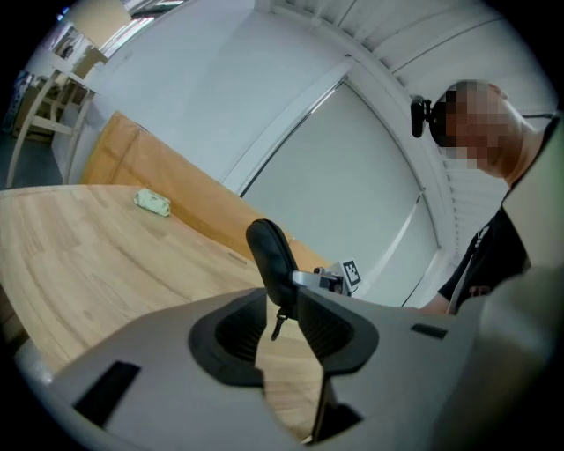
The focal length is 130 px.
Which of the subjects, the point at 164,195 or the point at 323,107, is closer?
the point at 164,195

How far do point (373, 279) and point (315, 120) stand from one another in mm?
1834

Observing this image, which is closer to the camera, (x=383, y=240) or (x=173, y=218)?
(x=173, y=218)

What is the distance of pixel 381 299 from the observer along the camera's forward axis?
61.34 inches

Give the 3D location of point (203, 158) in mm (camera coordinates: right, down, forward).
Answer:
(-453, -370, 648)

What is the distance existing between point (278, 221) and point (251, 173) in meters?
0.402

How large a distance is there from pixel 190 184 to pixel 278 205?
579 millimetres

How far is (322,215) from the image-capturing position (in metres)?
1.054

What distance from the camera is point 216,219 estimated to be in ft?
2.212

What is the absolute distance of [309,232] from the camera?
1.053 m

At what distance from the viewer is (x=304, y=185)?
3.179 feet

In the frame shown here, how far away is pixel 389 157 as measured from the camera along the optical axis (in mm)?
1126

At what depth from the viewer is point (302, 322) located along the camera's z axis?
98 mm

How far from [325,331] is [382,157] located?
162.2cm

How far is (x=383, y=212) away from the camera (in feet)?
4.029

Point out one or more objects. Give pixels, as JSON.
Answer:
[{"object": "case", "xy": [272, 254]}]

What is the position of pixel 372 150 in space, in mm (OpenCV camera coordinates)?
(879, -714, 1062)

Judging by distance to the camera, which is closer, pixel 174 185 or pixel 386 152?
pixel 174 185
